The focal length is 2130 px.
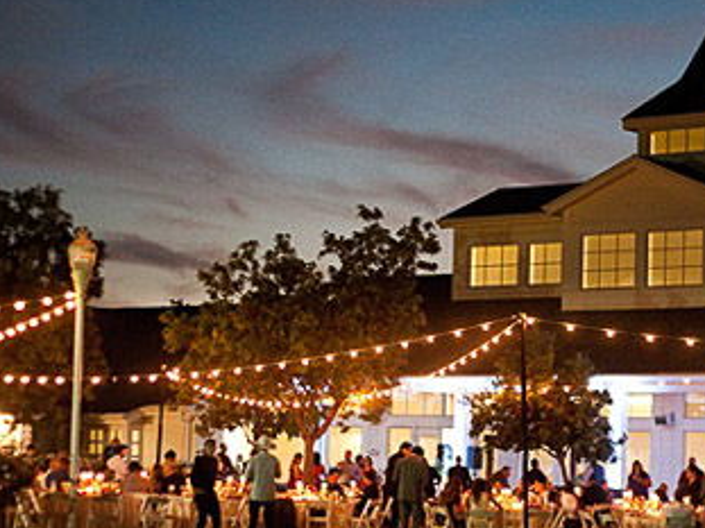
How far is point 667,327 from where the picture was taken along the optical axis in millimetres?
42873

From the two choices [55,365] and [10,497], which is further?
[55,365]

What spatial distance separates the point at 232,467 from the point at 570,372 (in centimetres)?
831

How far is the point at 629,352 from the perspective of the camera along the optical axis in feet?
138

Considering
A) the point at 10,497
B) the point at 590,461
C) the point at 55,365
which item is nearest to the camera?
the point at 10,497

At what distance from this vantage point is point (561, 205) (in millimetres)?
45692

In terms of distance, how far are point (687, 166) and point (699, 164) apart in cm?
99

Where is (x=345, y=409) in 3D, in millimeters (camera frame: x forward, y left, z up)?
(42200, 135, -2879)

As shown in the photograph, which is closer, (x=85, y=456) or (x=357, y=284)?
(x=357, y=284)

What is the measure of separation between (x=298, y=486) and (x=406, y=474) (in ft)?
24.1

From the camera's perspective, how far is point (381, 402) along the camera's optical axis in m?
42.4

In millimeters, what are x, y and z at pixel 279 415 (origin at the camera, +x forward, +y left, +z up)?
(41305, 1408, -2950)

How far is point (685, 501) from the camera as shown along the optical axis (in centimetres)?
3076

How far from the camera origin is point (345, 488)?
36223mm

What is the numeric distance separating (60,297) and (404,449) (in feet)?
53.5

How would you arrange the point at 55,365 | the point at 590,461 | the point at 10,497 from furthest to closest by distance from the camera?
the point at 55,365
the point at 590,461
the point at 10,497

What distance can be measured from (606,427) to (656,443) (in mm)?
4761

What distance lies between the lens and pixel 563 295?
45.8m

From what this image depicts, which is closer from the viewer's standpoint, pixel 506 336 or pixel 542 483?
pixel 542 483

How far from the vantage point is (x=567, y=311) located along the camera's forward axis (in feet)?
149

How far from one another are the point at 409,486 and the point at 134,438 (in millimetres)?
25046

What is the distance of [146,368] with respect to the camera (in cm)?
5275

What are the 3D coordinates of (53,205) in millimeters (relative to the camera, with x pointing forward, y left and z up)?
(49891, 7005, 1379)
